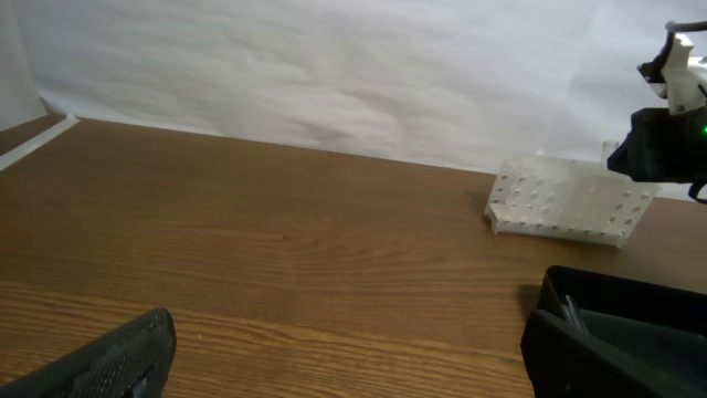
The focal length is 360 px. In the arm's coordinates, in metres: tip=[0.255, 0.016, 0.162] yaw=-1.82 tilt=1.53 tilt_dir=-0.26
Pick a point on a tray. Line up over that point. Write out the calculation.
Tray: at (629, 290)
Going straight down, the gripper lands: below the picture
Offset right in the picture ≈ 0.281 m
Offset up in the picture ≈ 0.210 m
Picture right, in the arm's axes = (cos(yaw), sin(yaw)) = (cos(-1.82), sin(-1.82)) = (-0.247, -0.969)
Picture up, in the arm's axes = (-sin(yaw), cos(yaw)) = (0.969, -0.247)
Move = offset right · picture right + offset up · picture up = 0.281 · (-0.247, -0.969) + 0.210 · (0.969, -0.247) = (0.134, -0.324) m
Target = tip + move = (0.255, 0.016) + (0.134, -0.324) = (0.389, -0.308) m
Length of the move = √(0.134² + (-0.324)²) = 0.351 m
Lined up before moving (within 0.02 m)? 0.351 ≥ 0.02, so no
